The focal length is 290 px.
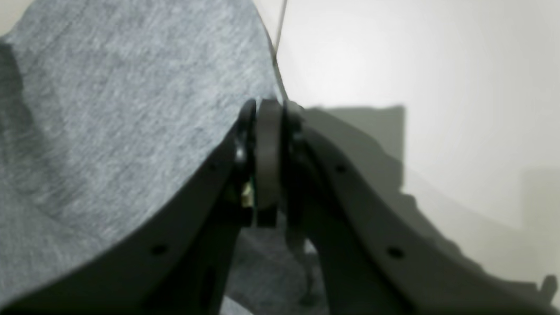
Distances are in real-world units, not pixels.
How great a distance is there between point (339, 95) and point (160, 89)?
8.1 cm

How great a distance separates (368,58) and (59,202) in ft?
0.56

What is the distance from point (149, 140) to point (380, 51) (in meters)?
0.11

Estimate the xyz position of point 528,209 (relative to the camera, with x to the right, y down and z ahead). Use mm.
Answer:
(95, 20, 112)

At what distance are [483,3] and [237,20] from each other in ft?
0.30

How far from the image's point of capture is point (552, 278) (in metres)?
0.12

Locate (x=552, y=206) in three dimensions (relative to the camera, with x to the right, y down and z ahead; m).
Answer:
(0.103, 0.019, 0.110)

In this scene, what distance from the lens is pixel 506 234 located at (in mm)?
116

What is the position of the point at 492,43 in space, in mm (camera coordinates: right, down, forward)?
(76, -41, 103)

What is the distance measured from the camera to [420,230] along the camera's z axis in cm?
12.2

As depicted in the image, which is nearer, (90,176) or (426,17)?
(426,17)

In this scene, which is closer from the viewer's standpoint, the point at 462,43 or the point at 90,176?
the point at 462,43

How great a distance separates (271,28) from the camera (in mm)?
116

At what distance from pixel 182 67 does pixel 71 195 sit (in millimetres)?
93

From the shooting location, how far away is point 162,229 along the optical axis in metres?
0.06

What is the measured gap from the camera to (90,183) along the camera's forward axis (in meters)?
0.15

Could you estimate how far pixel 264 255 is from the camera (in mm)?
124

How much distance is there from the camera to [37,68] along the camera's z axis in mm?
143

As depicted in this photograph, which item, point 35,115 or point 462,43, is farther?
point 35,115

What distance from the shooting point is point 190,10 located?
12.2 cm

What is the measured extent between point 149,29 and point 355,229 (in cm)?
12.2
